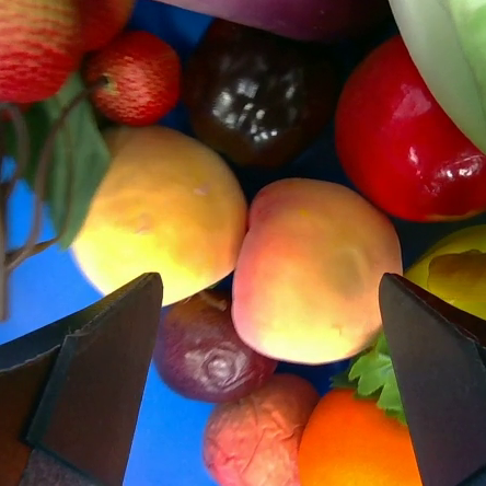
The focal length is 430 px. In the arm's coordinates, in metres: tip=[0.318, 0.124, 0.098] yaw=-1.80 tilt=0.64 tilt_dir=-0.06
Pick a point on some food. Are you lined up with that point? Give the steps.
Food: pixel (206, 349)
Spot straight below the gripper: (271, 276)
Offset right in the picture: about -0.035 m
Offset up in the picture: about -0.048 m
Picture right, in the arm's axes = (cos(yaw), sin(yaw)) = (cos(-1.80), sin(-1.80)) = (-0.227, -0.974)
Picture up, in the arm's axes = (-sin(yaw), cos(yaw)) = (0.974, -0.227)
Move = offset right * picture right + offset up * picture up = -0.035 * (-0.227, -0.974) + (-0.048) * (0.974, -0.227) = (-0.039, 0.045) m
Target = tip + move = (0.318, 0.124) + (-0.039, 0.045) = (0.279, 0.169) m
Distance to move = sqrt((-0.039)^2 + 0.045^2) = 0.060 m
Lined up (within 0.02 m)? 0.060 >= 0.02, so no
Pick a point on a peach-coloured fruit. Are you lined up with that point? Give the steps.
Peach-coloured fruit: pixel (315, 269)
Spot straight below the gripper: (271, 276)
Offset right in the picture: about 0.017 m
Offset up in the picture: about 0.003 m
Picture right, in the arm's axes = (cos(yaw), sin(yaw)) = (cos(-1.80), sin(-1.80)) = (-0.227, -0.974)
Picture up, in the arm's axes = (-sin(yaw), cos(yaw)) = (0.974, -0.227)
Move = offset right * picture right + offset up * picture up = 0.017 * (-0.227, -0.974) + 0.003 * (0.974, -0.227) = (-0.001, -0.017) m
Target = tip + move = (0.318, 0.124) + (-0.001, -0.017) = (0.317, 0.107) m
Distance to move = sqrt((-0.001)^2 + (-0.017)^2) = 0.017 m
Lined up (within 0.02 m)? 0.017 < 0.02, so yes
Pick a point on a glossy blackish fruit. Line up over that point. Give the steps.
Glossy blackish fruit: pixel (259, 92)
Spot straight below the gripper: (271, 276)
Offset right in the picture: about -0.006 m
Offset up in the picture: about 0.065 m
Picture right, in the arm's axes = (cos(yaw), sin(yaw)) = (cos(-1.80), sin(-1.80)) = (-0.227, -0.974)
Picture up, in the arm's axes = (-sin(yaw), cos(yaw)) = (0.974, -0.227)
Move = offset right * picture right + offset up * picture up = -0.006 * (-0.227, -0.974) + 0.065 * (0.974, -0.227) = (0.065, -0.009) m
Target = tip + move = (0.318, 0.124) + (0.065, -0.009) = (0.383, 0.115) m
Distance to move = sqrt(0.065^2 + (-0.009)^2) = 0.066 m
Lined up to begin with (within 0.02 m)? 0.066 >= 0.02, so no
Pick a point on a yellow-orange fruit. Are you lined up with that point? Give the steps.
Yellow-orange fruit: pixel (160, 209)
Spot straight below the gripper: (271, 276)
Offset right in the picture: about -0.040 m
Offset up in the picture: about 0.023 m
Picture right, in the arm's axes = (cos(yaw), sin(yaw)) = (cos(-1.80), sin(-1.80)) = (-0.227, -0.974)
Picture up, in the arm's axes = (-sin(yaw), cos(yaw)) = (0.974, -0.227)
Move = offset right * picture right + offset up * picture up = -0.040 * (-0.227, -0.974) + 0.023 * (0.974, -0.227) = (0.031, 0.034) m
Target = tip + move = (0.318, 0.124) + (0.031, 0.034) = (0.349, 0.158) m
Distance to move = sqrt(0.031^2 + 0.034^2) = 0.046 m
Lined up (within 0.02 m)? 0.046 >= 0.02, so no
